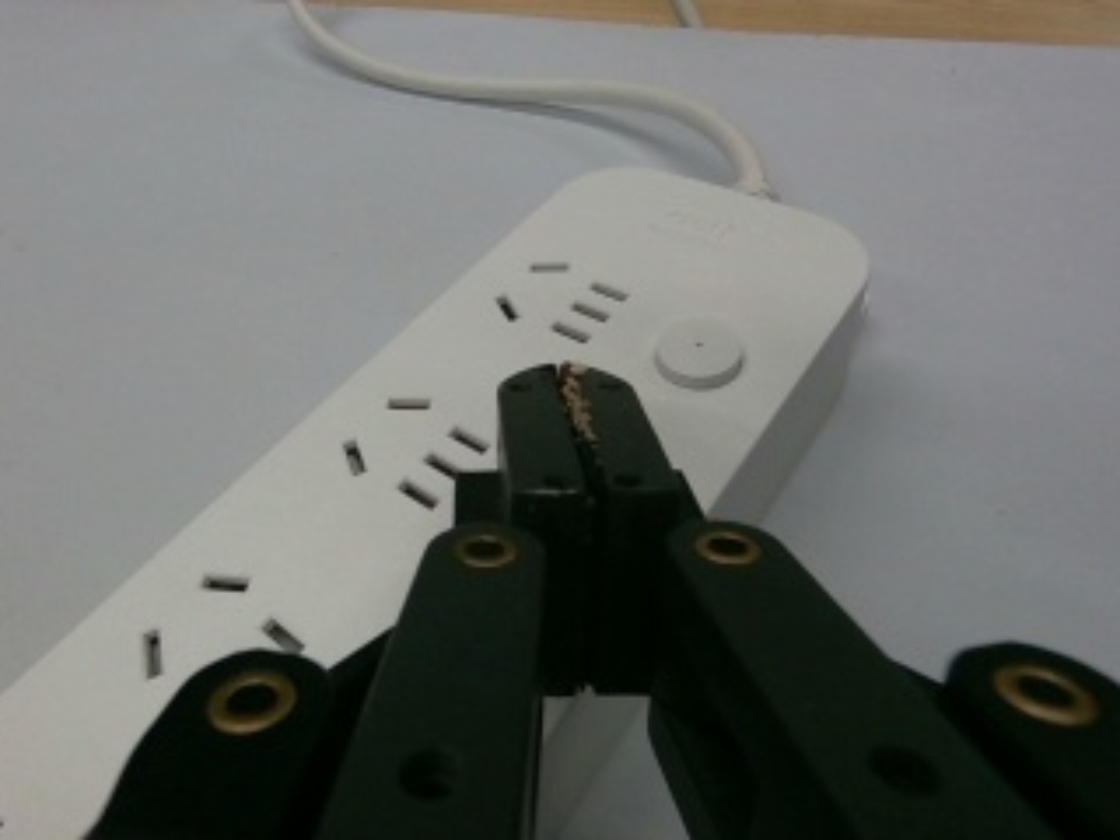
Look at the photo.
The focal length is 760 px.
Which image direction, left or right, takes a centred tool away from the strip?
(A) right
(B) left
A
If the strip got shoved toward the round button @ (698, 355), would it move to the right from the camera's view?
(A) yes
(B) no
A
